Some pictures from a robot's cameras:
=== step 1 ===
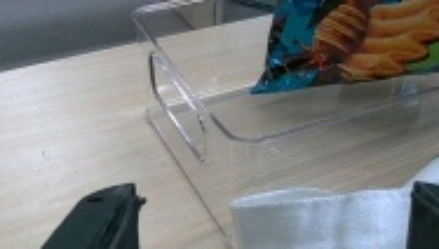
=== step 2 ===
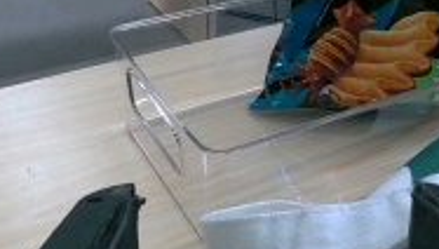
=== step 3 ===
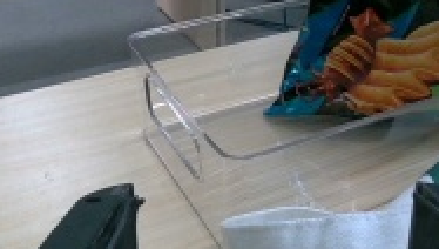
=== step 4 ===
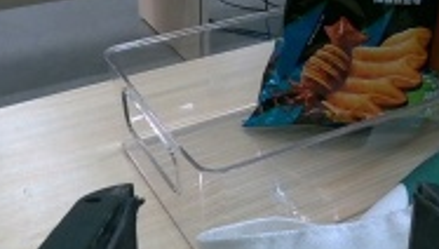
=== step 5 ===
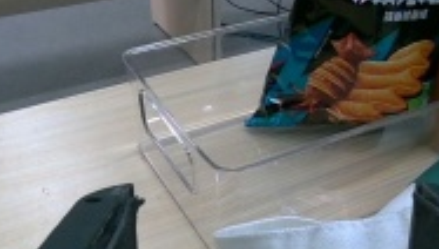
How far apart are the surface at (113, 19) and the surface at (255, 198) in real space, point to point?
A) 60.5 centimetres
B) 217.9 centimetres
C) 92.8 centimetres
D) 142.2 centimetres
B) 217.9 centimetres
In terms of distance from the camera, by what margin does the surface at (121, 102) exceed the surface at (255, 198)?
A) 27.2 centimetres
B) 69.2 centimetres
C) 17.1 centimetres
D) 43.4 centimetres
C) 17.1 centimetres
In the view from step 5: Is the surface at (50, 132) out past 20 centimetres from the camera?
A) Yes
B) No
A) Yes
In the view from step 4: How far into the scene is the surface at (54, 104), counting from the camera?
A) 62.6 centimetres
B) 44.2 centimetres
B) 44.2 centimetres
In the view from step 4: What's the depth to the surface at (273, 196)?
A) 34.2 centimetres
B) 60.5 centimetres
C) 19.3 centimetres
A) 34.2 centimetres
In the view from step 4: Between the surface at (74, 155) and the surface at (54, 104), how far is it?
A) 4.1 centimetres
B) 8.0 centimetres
B) 8.0 centimetres
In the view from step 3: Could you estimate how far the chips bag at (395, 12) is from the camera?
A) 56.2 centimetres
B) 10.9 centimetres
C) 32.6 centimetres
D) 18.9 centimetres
C) 32.6 centimetres
